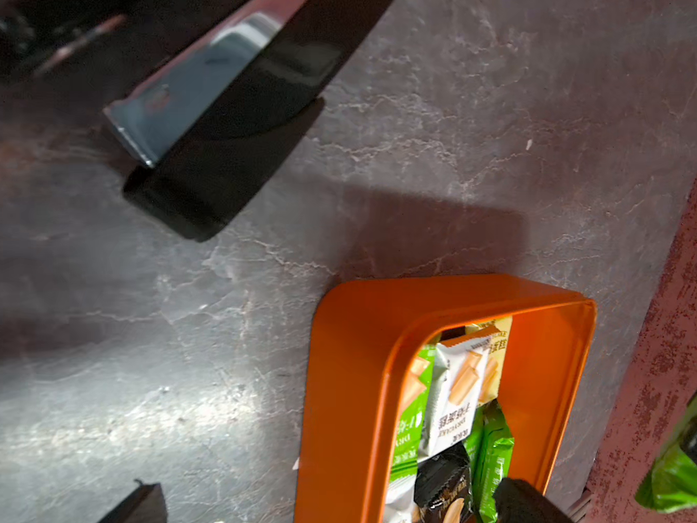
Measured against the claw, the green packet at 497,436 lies right.
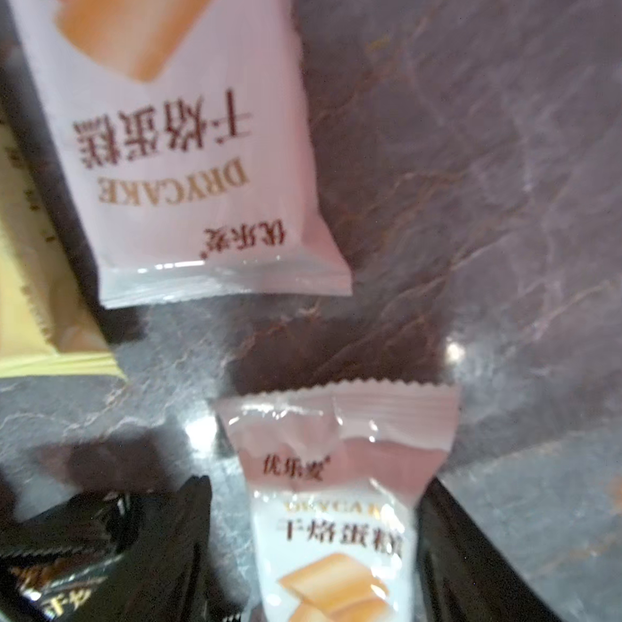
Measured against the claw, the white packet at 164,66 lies left.
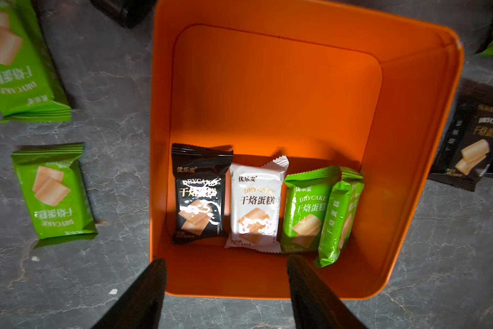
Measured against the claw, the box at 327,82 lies right.
